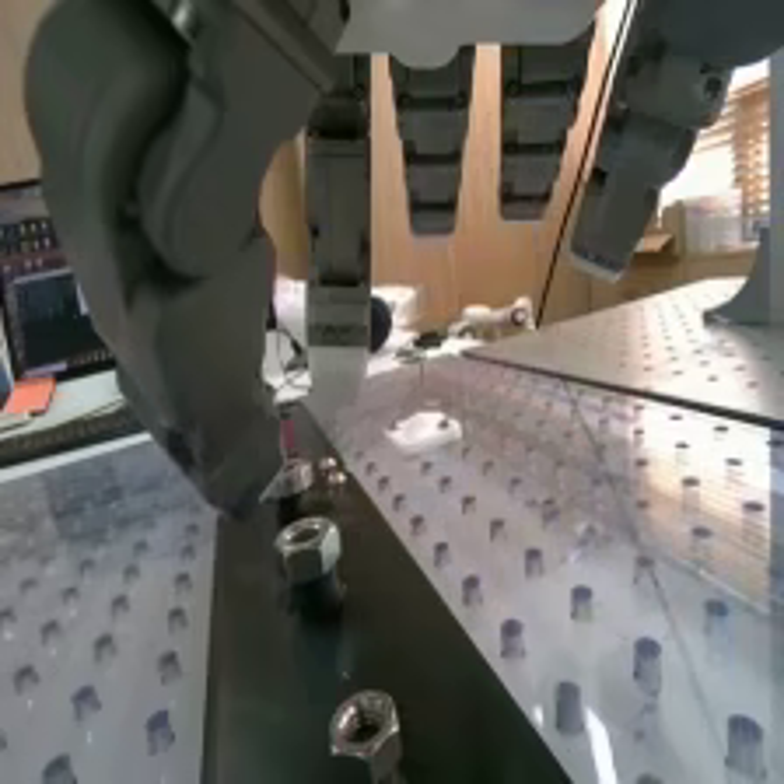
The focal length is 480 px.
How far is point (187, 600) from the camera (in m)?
0.189
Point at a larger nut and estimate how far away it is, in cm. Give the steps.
Position in the image: (365, 729)
Endpoints: (330, 735), (400, 735)
Size in pixels = 400 - 330 = 70 px
Real size: about 1.3 cm
Distance = focal length * real size / size in pixels = 480 * 1.3 / 70 = 8.9 cm
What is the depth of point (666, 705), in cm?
10.8
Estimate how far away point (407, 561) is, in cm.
16.6
